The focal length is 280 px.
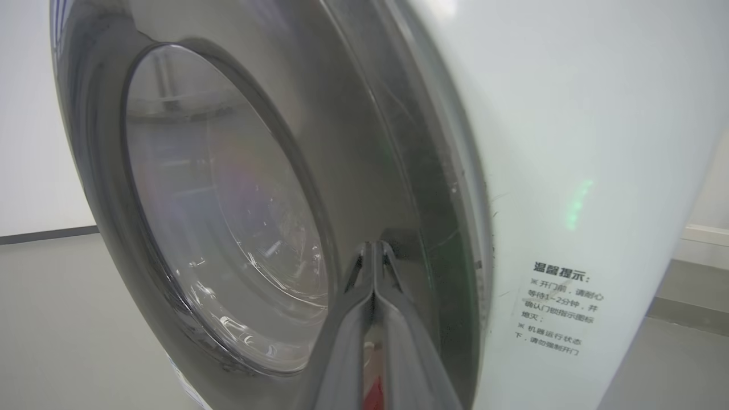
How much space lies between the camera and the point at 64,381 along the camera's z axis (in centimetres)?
60.9

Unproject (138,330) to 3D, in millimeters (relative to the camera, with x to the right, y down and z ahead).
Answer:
(-619, 354, 750)

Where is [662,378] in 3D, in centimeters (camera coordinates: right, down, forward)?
(68.1, 39.8, 58.1)

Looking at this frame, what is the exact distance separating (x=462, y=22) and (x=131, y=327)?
102.7cm

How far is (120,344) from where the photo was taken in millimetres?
716

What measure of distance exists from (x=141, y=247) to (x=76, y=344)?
2.371 feet

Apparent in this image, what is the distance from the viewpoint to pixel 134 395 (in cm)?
58.7

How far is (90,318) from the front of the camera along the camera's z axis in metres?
0.76

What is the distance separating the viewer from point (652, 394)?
55.4 cm

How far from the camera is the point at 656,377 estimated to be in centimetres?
58.7

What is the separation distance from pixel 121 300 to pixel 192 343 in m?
0.77

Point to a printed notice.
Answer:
(561, 307)

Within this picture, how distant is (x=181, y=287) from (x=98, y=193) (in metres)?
0.14

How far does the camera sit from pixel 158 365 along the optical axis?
65.6 cm

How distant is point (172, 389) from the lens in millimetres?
601
